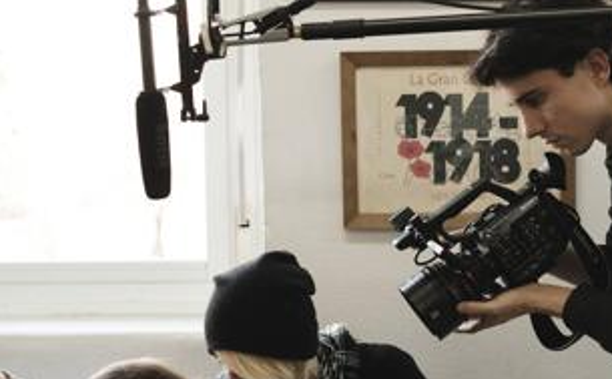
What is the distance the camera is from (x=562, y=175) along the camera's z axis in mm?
1966

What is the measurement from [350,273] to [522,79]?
2.85 feet

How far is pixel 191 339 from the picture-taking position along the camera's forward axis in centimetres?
269

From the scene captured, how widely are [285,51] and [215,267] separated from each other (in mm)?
541

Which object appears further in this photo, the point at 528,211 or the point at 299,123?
the point at 299,123

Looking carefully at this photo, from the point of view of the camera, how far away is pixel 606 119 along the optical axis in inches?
73.6

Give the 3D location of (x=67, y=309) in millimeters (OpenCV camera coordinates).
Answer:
(-504, 255, 2936)

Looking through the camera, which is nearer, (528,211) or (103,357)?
(528,211)

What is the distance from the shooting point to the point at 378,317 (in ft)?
8.62

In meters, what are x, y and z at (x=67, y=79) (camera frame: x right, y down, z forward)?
(-0.49, -0.23, 2.91)

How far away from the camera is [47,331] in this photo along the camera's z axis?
2.76 meters

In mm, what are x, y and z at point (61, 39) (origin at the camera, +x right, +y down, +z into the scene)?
(-506, -311, 2908)

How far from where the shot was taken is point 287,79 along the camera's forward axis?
2.61 metres

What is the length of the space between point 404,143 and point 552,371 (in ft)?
1.74

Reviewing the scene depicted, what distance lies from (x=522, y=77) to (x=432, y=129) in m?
0.75

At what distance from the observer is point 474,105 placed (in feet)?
8.45

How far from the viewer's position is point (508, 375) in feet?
8.63

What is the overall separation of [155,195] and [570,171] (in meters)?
1.24

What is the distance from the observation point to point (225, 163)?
2.86m

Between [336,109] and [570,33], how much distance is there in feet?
2.76

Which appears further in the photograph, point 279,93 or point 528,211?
point 279,93
